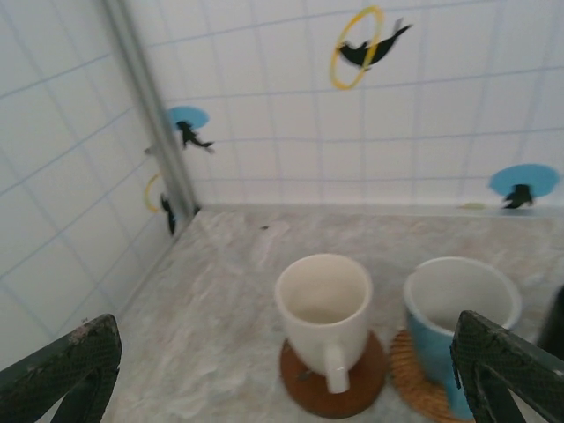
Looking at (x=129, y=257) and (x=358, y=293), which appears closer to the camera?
(x=358, y=293)

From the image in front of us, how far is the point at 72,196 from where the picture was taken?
447 millimetres

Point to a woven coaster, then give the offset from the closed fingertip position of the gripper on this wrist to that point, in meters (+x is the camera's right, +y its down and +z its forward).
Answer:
(412, 386), offset (0.123, 0.130, 0.227)

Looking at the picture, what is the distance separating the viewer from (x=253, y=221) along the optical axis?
0.590m

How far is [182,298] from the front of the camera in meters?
0.473

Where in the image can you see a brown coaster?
[332,398]

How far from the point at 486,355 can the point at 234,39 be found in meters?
0.512

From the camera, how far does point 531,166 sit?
49.5 centimetres

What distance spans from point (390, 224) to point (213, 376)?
12.90 inches

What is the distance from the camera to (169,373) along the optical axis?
384mm

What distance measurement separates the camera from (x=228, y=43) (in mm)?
497

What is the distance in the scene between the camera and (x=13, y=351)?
1.234 feet

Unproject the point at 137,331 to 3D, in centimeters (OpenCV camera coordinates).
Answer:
(-18.3, 15.2, 43.9)

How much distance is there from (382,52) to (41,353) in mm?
490

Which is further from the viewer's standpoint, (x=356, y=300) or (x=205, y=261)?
(x=205, y=261)

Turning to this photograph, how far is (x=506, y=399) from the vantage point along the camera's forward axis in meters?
0.080

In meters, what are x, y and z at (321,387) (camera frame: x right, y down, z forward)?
(0.039, 0.168, 0.331)

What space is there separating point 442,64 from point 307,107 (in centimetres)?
19.1

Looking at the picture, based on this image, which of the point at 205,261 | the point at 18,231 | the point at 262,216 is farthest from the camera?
the point at 262,216
